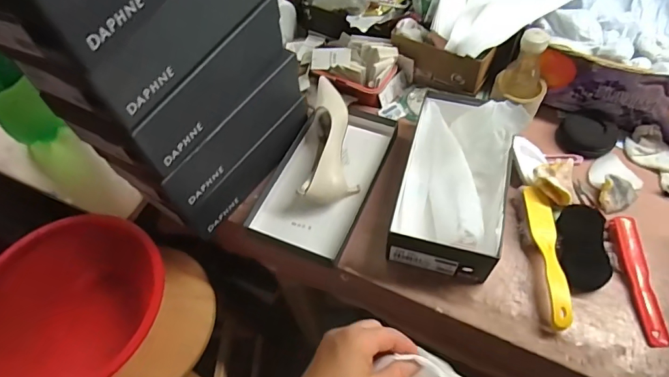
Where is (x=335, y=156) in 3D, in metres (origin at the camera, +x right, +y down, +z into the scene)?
(0.002, -0.055, 0.722)

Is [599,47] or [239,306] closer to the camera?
[599,47]

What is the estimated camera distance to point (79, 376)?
600 millimetres

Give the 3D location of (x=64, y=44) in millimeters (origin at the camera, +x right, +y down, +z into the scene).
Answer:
(-233, -124, 367)

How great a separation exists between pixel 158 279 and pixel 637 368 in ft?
2.281

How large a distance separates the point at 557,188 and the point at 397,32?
402 millimetres

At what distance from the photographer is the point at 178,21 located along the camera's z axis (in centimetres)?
47.2

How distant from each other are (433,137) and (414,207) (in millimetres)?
133

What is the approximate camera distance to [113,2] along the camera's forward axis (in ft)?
1.257

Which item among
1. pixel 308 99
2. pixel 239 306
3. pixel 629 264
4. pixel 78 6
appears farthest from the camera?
pixel 239 306

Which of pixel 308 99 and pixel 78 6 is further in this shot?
pixel 308 99

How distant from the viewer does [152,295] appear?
2.151ft

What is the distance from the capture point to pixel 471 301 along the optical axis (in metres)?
0.632

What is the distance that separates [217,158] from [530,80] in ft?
1.768

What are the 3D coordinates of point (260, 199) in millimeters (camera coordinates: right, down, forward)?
(-128, 19, 734)

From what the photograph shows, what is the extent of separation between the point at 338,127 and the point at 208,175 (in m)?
0.240

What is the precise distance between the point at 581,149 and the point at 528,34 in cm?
23.5

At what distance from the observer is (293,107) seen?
2.461 feet

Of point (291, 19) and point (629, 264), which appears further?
point (291, 19)

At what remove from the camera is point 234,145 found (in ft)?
2.153

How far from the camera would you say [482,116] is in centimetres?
67.7

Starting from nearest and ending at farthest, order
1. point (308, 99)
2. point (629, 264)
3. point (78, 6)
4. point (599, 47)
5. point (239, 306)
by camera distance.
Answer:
point (78, 6), point (629, 264), point (599, 47), point (308, 99), point (239, 306)

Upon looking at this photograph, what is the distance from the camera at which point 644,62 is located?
704mm
